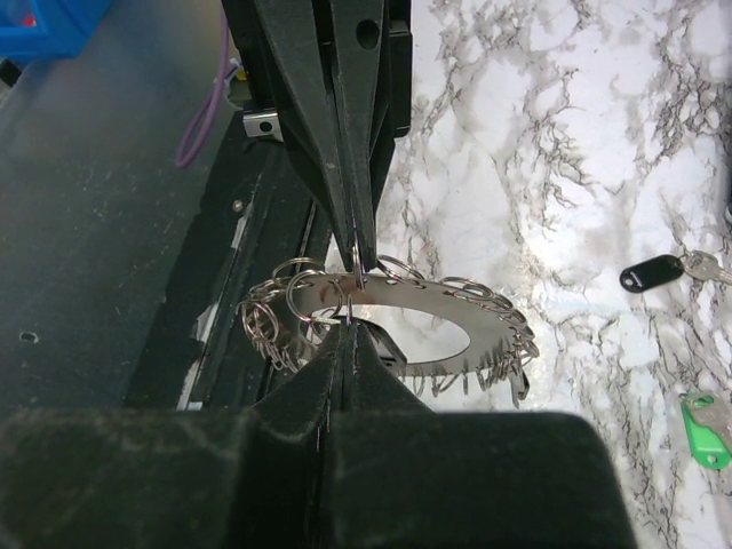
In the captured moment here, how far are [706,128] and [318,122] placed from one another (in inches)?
16.26

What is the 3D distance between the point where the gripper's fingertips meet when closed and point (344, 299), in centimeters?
3.7

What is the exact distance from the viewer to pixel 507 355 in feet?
0.730

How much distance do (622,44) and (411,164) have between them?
259 mm

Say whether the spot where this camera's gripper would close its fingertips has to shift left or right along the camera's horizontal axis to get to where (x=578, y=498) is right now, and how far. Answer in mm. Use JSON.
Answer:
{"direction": "right", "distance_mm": 20}

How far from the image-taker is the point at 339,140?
160 mm

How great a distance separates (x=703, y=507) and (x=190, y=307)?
1.388 feet

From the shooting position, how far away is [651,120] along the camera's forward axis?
417 millimetres

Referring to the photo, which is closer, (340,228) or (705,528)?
(340,228)

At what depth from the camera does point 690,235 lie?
1.188 feet

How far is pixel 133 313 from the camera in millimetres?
431

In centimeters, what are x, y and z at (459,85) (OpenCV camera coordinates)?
(9.7, -20.7, 48.3)

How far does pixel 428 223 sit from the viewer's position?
414mm

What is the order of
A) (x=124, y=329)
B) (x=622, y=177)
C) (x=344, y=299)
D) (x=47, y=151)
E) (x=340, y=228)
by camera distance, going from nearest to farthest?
(x=340, y=228) < (x=344, y=299) < (x=622, y=177) < (x=124, y=329) < (x=47, y=151)

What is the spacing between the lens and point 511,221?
399mm

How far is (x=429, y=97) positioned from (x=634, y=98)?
0.200 metres

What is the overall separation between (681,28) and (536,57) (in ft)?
0.474

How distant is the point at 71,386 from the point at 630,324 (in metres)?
0.484

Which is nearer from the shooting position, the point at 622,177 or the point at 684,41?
the point at 622,177

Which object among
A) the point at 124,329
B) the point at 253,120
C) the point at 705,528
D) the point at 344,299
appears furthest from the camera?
the point at 124,329

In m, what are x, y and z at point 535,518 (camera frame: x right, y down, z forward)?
(0.011, 0.016, 0.030)

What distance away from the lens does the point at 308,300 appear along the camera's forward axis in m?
0.191

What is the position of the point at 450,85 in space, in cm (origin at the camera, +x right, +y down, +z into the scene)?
(8.8, -20.8, 48.5)

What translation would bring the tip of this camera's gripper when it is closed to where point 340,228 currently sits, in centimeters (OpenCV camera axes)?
(-0.4, -3.7, 1.5)

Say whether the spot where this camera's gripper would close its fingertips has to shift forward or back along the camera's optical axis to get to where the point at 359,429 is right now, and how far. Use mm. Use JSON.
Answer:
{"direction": "back", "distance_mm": 114}

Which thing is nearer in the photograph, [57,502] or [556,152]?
[57,502]

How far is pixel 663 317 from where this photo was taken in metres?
0.339
